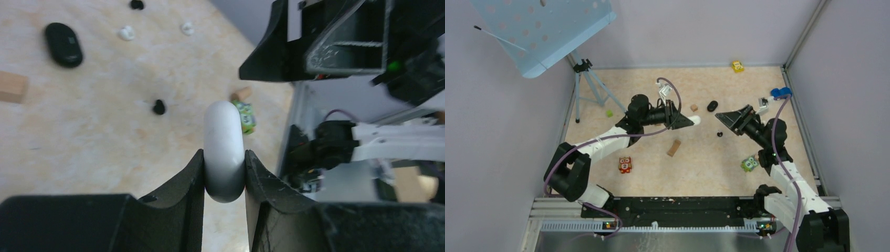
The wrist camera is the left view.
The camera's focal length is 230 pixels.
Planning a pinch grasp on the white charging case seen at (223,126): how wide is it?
0.9 inches
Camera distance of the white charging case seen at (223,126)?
5.2 inches
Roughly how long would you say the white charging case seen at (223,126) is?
2.4 inches
